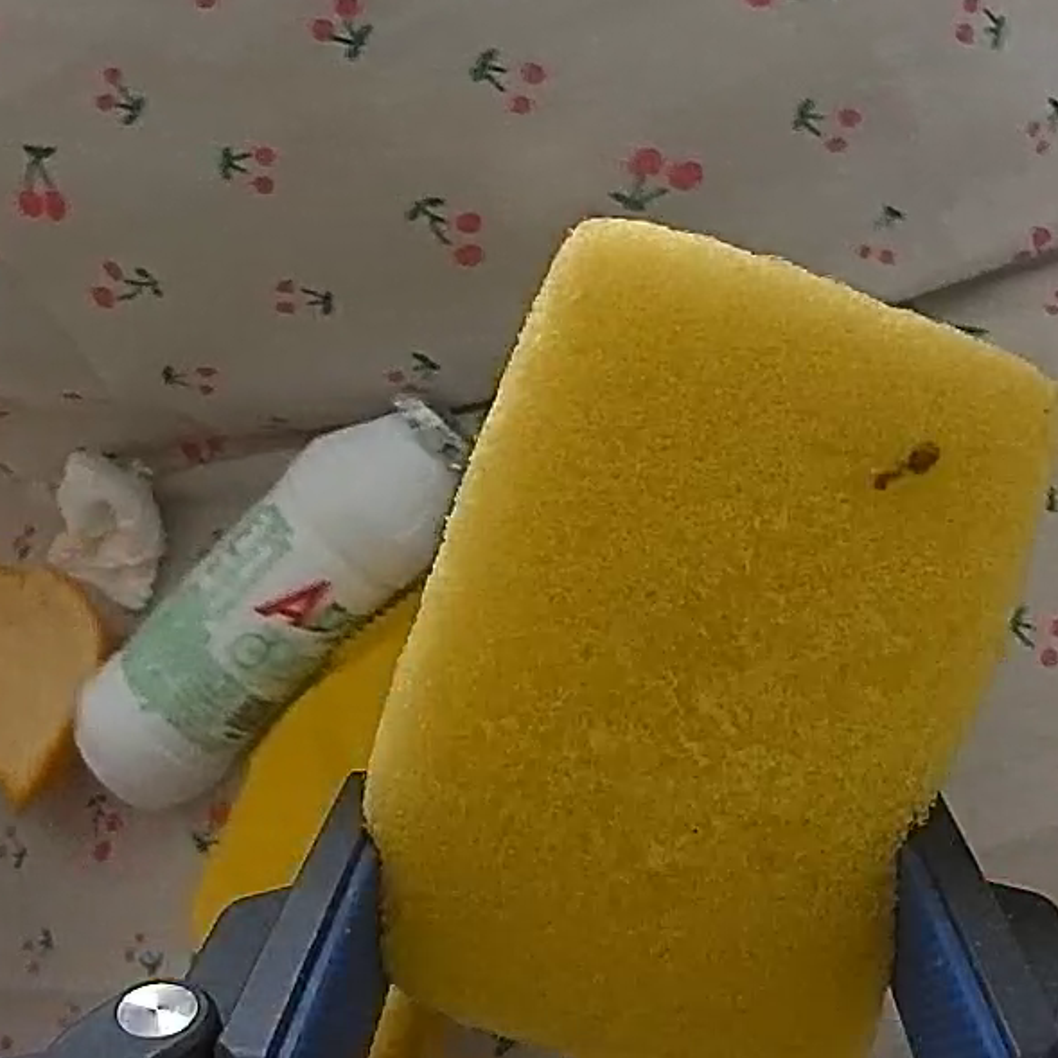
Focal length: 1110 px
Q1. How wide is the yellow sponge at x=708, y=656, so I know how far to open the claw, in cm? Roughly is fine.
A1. Approximately 5 cm

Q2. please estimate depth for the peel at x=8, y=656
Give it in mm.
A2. Approximately 260 mm

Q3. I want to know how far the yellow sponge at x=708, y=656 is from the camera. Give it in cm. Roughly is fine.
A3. Approximately 10 cm

